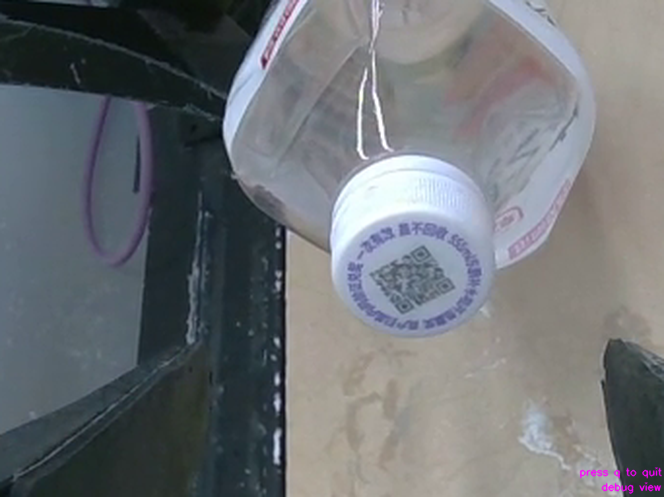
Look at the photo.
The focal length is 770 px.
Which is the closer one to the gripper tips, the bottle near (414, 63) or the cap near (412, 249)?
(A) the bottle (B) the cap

B

